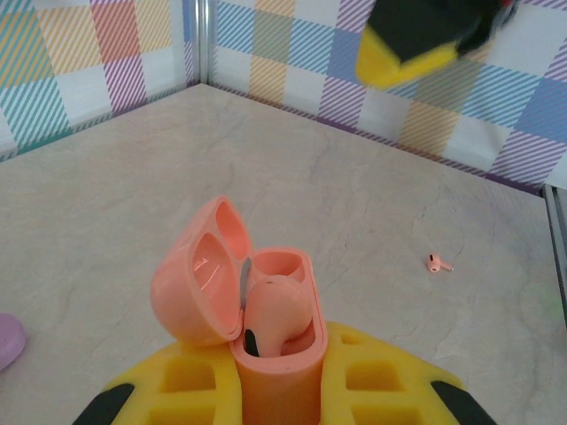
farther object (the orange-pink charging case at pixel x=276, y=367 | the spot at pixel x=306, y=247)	The spot at pixel x=306, y=247
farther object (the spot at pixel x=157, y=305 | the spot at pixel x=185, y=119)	The spot at pixel x=185, y=119
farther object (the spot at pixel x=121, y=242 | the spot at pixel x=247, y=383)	The spot at pixel x=121, y=242
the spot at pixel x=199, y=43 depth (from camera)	763 millimeters
